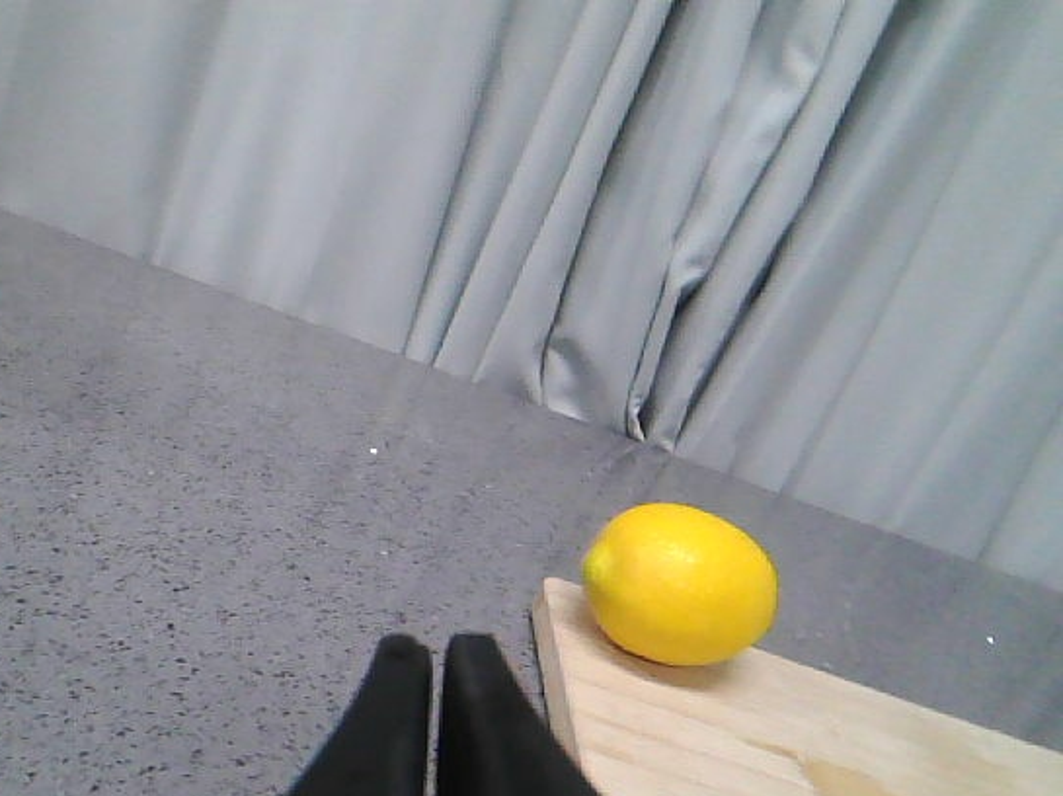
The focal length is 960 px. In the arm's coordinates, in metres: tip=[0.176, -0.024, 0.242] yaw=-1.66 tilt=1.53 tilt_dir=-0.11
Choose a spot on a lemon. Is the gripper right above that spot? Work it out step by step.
Lemon: pixel (683, 582)
Where the gripper would land: below the image
Offset right in the image ~ 0.130 m
Offset up in the image ~ 0.211 m
Image right, in the arm's axes = (cos(yaw), sin(yaw)) = (cos(-1.66), sin(-1.66)) = (-0.089, -0.996)
Image up, in the arm's axes = (-sin(yaw), cos(yaw)) = (0.996, -0.089)
Move = offset right * image right + offset up * image up = 0.130 * (-0.089, -0.996) + 0.211 * (0.996, -0.089) = (0.199, -0.148) m
Target = tip + move = (0.176, -0.024) + (0.199, -0.148) = (0.375, -0.172) m
Distance to move = sqrt(0.199**2 + (-0.148)**2) = 0.248 m
Lined up (within 0.02 m)? 0.248 >= 0.02, so no
